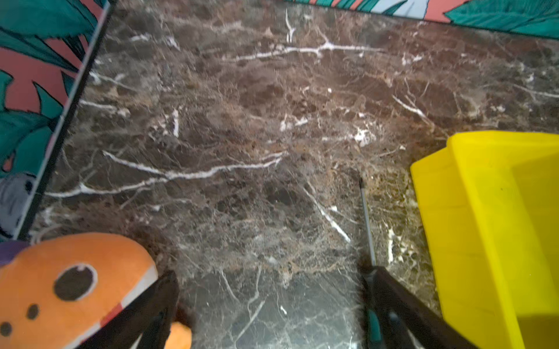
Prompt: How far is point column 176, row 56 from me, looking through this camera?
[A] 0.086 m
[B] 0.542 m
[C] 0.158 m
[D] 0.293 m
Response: D

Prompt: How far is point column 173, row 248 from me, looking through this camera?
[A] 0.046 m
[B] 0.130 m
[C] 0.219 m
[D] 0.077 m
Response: C

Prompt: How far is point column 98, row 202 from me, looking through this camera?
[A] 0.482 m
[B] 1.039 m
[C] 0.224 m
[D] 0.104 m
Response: C

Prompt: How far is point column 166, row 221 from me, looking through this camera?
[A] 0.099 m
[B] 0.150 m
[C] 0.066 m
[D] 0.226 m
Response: D

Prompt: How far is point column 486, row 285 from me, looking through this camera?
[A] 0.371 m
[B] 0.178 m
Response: B

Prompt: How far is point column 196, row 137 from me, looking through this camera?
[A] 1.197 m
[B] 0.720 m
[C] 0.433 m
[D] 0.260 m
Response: D

